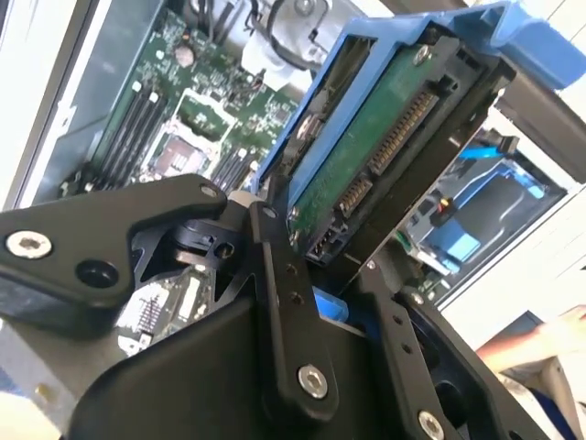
What's the camera depth reading for the disk near column 375, row 147? 10.4 cm from the camera.
Is it the case that the surface at column 534, row 236 is closer to the camera than the surface at column 424, row 129? No.
Could you estimate how far the surface at column 162, row 89 is from the camera? 42.8 cm or so.
I need the actual distance from the disk near column 375, row 147 to the surface at column 152, row 160, not the on-screen one. Straight line: 41.9 cm.
In this picture, how far from the camera is the surface at column 15, row 204? It's about 33.7 cm away.
